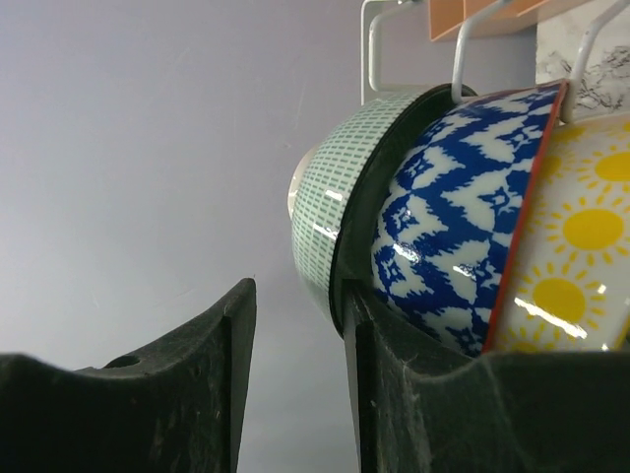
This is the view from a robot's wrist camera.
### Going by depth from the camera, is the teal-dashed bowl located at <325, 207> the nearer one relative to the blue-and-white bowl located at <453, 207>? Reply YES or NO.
NO

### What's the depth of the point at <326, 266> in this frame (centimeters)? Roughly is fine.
It's 13 centimeters away.

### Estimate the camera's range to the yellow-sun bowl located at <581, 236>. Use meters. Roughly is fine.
The yellow-sun bowl located at <581, 236> sits about 0.08 meters away.

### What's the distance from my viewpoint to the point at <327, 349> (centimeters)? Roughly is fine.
It's roughly 49 centimeters from the lens.

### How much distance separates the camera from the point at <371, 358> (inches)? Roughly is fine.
Maybe 3 inches.

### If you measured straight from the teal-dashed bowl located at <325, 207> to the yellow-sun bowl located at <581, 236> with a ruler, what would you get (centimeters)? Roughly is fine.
It comes to 7 centimeters.

